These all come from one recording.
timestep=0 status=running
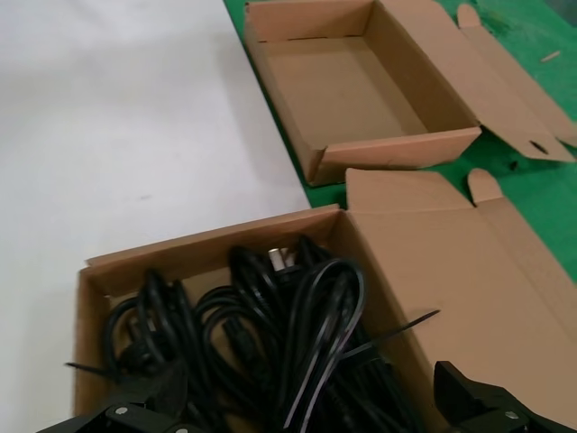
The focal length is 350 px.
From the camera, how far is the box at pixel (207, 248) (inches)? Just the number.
9.7

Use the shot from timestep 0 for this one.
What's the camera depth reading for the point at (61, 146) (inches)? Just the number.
12.8

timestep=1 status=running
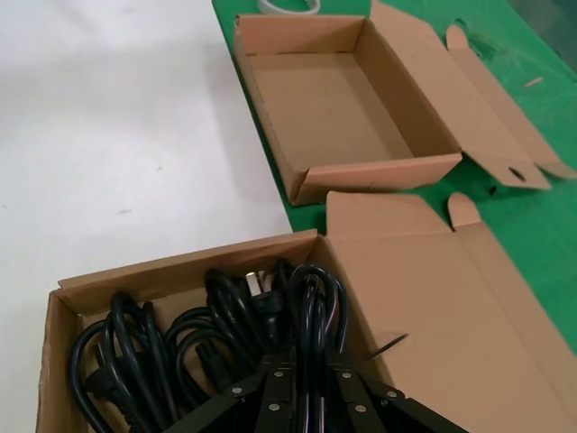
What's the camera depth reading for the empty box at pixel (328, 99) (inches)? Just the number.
17.5

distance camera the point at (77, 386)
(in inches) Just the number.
8.2

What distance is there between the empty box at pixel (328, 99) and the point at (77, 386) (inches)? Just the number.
15.2

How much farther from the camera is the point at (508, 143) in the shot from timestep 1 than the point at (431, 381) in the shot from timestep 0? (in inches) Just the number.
9.3

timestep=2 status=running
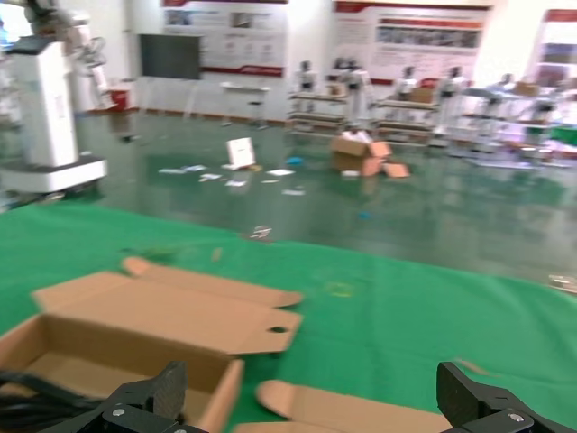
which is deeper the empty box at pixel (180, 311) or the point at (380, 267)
point at (380, 267)

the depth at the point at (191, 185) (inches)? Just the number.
142.9

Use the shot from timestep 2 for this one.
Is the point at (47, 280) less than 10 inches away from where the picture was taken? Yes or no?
No

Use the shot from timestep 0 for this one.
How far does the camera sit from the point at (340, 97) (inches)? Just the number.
16.7

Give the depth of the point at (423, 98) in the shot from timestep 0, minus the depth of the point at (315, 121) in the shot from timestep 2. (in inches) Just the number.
-211.4

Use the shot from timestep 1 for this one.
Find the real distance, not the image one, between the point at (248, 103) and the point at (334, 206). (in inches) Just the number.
7.2

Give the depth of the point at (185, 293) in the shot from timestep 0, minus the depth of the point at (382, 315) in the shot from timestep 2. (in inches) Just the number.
-11.8

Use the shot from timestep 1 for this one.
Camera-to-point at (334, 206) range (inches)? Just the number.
12.0

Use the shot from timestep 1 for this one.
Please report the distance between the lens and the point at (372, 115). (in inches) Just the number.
17.6

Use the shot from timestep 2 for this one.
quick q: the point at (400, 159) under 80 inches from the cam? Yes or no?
No

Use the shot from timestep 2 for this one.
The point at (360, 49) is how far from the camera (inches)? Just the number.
209.2

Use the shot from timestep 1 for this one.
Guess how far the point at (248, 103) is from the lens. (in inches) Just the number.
16.1

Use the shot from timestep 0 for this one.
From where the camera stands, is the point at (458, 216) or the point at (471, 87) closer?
point at (458, 216)

